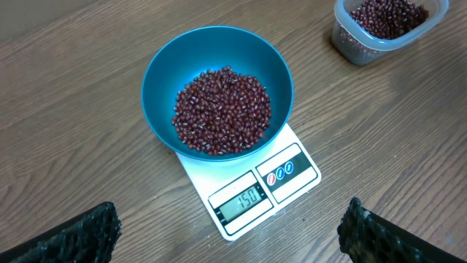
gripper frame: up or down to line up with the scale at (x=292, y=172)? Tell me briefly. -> You'd move down.
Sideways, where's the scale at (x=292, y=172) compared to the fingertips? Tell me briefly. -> 3.1 in to the right, approximately.
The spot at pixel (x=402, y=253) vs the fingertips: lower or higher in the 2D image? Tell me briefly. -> The spot at pixel (x=402, y=253) is lower in the 2D image.
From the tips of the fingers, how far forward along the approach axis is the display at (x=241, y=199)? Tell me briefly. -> 6.5 in more.
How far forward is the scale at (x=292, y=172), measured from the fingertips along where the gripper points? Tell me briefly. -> 7.6 in ahead.
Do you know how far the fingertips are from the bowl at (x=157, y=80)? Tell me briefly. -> It measures 9.2 in.
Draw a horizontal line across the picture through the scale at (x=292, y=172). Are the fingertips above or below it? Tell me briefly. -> The fingertips appear below the scale at (x=292, y=172) in the picture.
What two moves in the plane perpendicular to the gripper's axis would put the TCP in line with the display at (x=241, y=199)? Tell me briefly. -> Go 0.4 in to the right and 5.5 in down.
